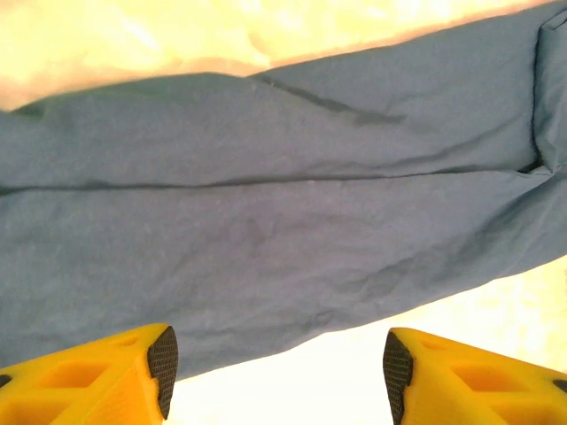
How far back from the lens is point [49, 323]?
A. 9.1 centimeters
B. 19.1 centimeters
B. 19.1 centimeters

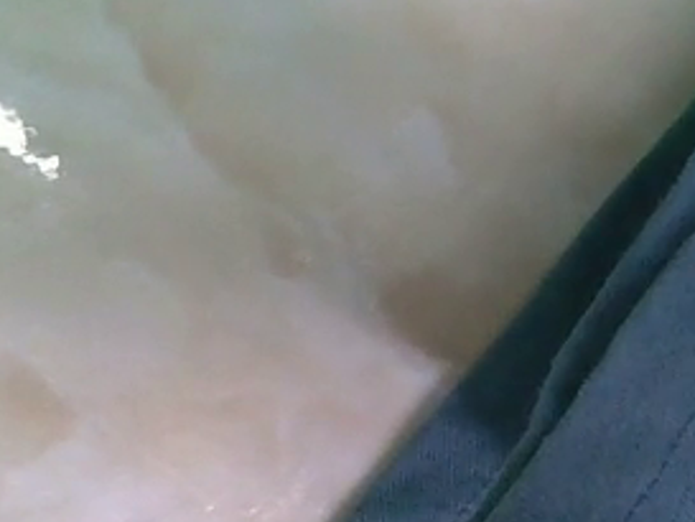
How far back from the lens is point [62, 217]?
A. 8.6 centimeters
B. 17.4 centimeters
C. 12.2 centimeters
C. 12.2 centimeters

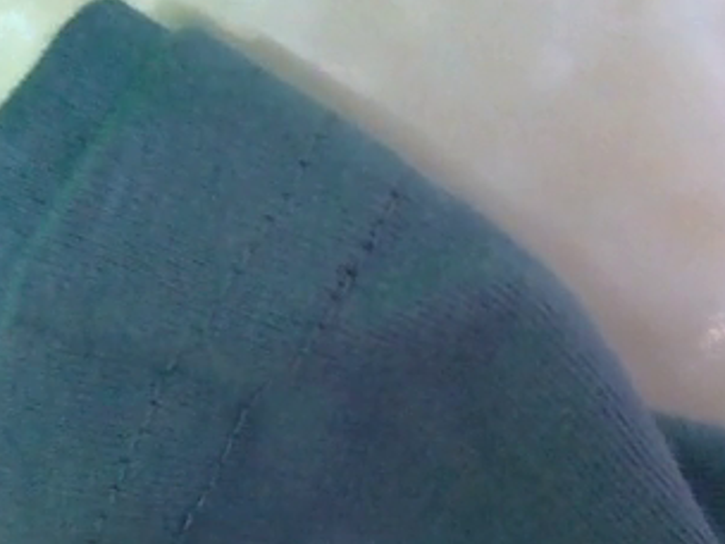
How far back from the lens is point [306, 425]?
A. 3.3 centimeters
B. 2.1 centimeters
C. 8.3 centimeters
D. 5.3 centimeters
C. 8.3 centimeters

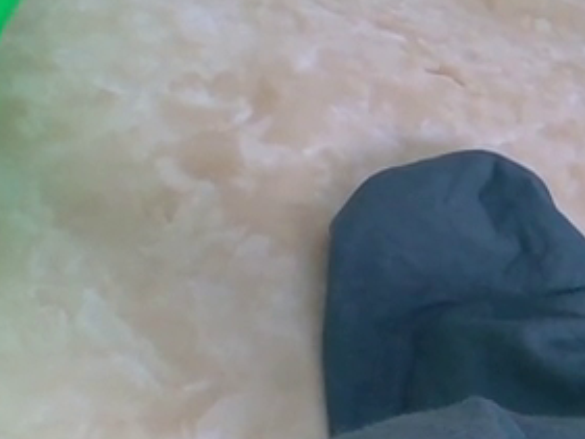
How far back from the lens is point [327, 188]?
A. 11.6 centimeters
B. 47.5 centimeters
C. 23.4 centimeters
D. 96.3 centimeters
B. 47.5 centimeters

